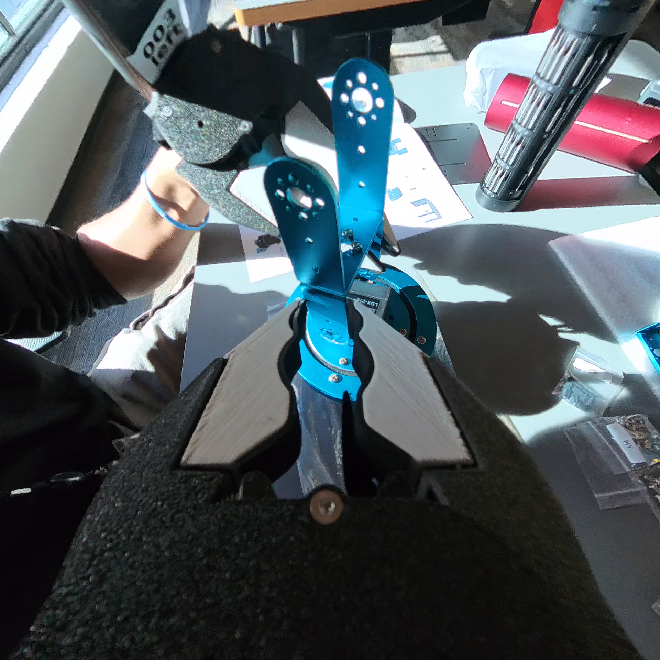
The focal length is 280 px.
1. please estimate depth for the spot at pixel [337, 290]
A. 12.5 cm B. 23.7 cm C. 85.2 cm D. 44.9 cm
A. 12.5 cm
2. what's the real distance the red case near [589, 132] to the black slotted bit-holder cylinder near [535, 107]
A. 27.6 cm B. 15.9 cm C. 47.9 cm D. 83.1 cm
B. 15.9 cm
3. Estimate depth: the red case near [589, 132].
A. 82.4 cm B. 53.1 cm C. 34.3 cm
C. 34.3 cm
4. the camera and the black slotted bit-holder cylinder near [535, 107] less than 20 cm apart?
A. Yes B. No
B. No
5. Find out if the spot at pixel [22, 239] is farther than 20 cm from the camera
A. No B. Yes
B. Yes
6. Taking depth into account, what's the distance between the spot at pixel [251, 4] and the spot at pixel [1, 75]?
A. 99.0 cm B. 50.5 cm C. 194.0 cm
C. 194.0 cm
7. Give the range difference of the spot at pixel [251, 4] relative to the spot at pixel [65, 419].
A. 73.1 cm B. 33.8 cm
B. 33.8 cm
